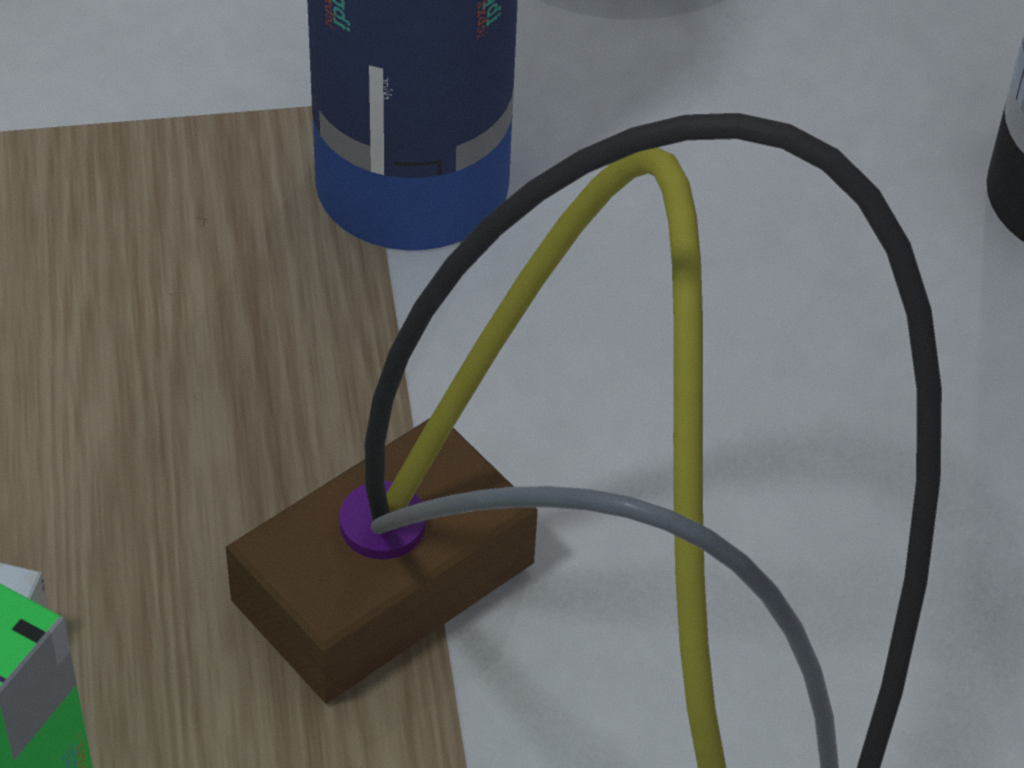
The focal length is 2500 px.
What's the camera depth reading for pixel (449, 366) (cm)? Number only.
92.2

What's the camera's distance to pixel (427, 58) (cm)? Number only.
87.8

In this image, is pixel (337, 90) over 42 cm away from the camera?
yes

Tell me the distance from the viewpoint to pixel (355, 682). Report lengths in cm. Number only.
83.0

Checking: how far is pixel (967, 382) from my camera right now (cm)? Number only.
92.4

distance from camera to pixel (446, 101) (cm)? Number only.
89.7

